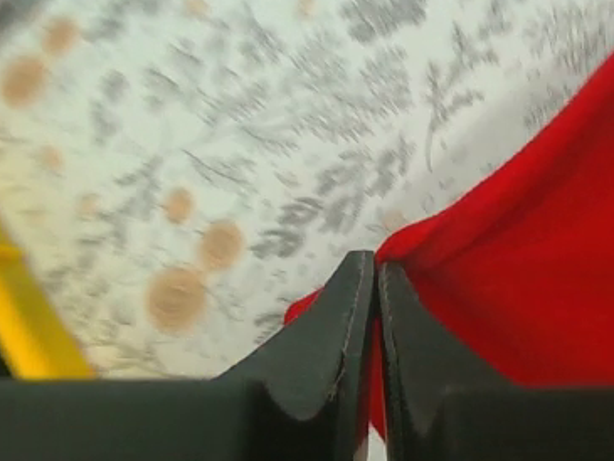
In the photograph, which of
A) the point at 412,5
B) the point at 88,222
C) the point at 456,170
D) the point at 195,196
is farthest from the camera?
the point at 88,222

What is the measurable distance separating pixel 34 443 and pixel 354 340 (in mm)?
65

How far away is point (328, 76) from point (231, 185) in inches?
3.40

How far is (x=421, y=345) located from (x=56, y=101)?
16.64 inches

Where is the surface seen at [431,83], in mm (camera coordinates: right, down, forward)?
(70, -82, 361)

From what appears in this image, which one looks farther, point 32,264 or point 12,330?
point 32,264

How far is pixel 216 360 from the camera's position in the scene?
1.247 feet

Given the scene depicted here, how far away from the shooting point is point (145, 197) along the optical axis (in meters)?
0.42

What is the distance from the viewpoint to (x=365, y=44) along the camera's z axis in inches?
14.96

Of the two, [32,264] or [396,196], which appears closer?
[396,196]

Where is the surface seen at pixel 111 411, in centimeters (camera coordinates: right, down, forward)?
(-1.0, 0.9, 3.5)

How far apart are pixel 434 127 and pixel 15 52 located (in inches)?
12.19

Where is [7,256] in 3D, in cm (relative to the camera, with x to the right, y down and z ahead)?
(-18.0, 1.5, 42.1)

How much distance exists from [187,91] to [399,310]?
1.119 ft

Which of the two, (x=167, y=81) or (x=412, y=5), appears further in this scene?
(x=167, y=81)

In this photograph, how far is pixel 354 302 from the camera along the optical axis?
11.1 cm

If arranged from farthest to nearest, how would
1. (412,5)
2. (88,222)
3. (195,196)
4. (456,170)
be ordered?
(88,222) > (195,196) > (412,5) > (456,170)

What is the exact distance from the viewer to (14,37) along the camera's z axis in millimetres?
484

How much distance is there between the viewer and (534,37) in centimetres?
34.3

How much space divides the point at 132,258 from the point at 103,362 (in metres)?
0.06

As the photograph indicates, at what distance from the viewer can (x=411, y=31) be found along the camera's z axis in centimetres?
37.1

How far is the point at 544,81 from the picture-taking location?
1.105ft

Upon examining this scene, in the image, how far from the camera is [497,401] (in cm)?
3.3
